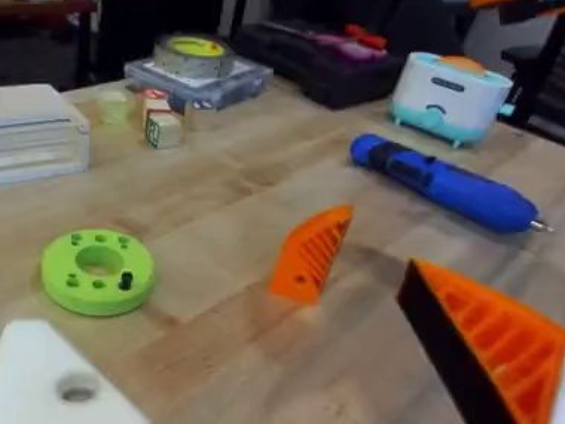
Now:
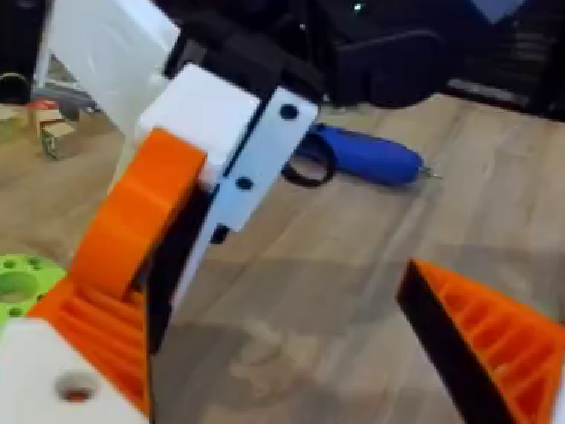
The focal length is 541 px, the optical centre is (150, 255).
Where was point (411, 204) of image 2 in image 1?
[517, 254]
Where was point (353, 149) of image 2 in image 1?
[457, 185]
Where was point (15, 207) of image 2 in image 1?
[111, 186]
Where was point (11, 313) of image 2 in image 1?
[94, 284]
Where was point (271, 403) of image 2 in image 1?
out of view
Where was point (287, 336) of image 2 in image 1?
[363, 363]
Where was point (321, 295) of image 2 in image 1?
[405, 329]
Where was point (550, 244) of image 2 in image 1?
out of view
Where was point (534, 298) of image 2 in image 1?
out of view
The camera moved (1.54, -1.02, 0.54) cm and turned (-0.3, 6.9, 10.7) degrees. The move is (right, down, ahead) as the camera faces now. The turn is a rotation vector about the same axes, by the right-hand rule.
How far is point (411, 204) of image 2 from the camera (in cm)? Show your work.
In image 1: (517, 254)
Lens distortion: small
Corrected for the turn = (517, 254) rotated by (0.3, -6.9, -10.7) degrees = (423, 194)
Disparity in x = 423 − 411 = 12 px
Pixels from centre = 423 − 150 = 273 px
Depth = (focal length × move right − pixels from centre × move ahead) / disparity = (541 × 1.54 − 273 × 0.54) / 12 = (833.14 − 147.42) / 12 = 685.72 / 12 = 57.1 cm
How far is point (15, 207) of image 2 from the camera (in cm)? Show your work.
In image 1: (111, 186)
Lens distortion: small
Corrected for the turn = (111, 186) rotated by (0.3, -6.9, -10.7) degrees = (32, 197)
Disparity in x = 32 − 15 = 17 px
Pixels from centre = 32 − 150 = -118 px
Depth = (focal length × move right − pixels from centre × move ahead) / disparity = (541 × 1.54 − (-118) × 0.54) / 17 = (833.14 − (-63.72)) / 17 = 896.86 / 17 = 52.8 cm
